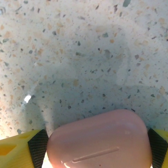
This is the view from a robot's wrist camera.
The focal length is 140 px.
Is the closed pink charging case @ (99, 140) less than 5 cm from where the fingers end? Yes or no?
yes
